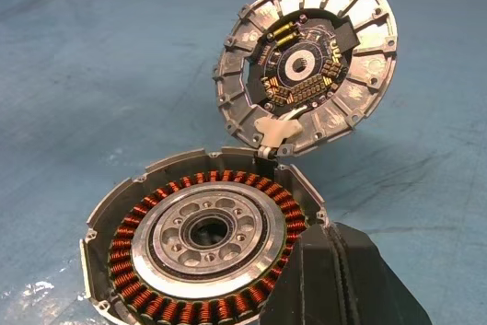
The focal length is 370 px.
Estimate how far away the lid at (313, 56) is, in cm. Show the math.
True size: about 9.3 cm
Edge pixels: (218, 99), (394, 21)
Size in pixels = sqrt((394 - 218)^2 + (99 - 21)^2) = 193 px
Distance = focal length * true size / size in pixels = 370 * 9.3 / 193 = 17.8 cm
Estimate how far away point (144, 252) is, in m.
0.14
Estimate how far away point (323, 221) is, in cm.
14.7
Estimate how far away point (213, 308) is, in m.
0.13
